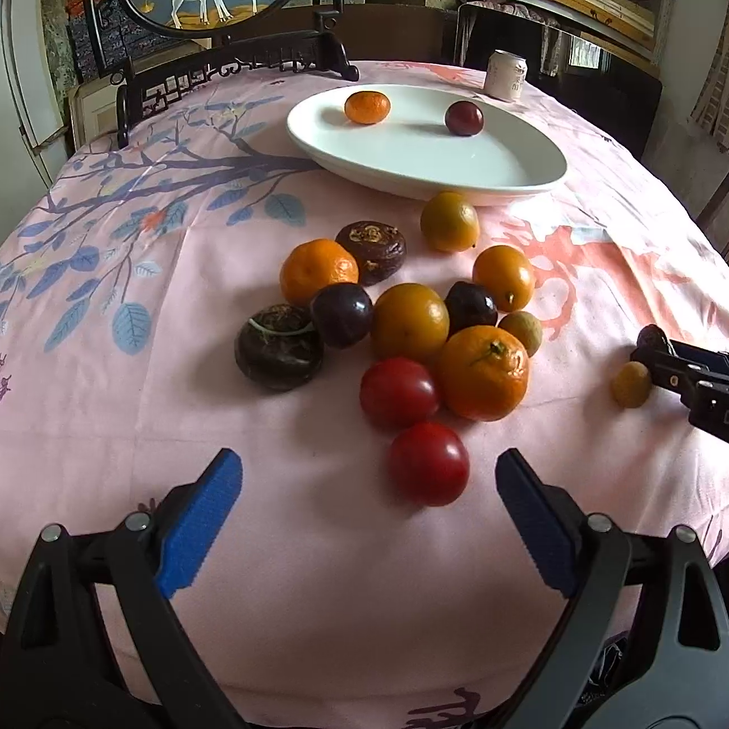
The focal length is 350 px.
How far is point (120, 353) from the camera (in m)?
0.16
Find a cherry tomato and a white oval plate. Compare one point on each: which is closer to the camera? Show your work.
Cherry tomato: pixel (428, 456), depth ≈ 11.4 cm
White oval plate: pixel (406, 155), depth ≈ 26.3 cm
Comparison: 11.4 < 26.3
Closer to the camera: cherry tomato
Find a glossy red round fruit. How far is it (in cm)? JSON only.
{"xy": [465, 120], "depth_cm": 27.7}
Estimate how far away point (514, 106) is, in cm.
40.4
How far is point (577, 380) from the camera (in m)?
0.16
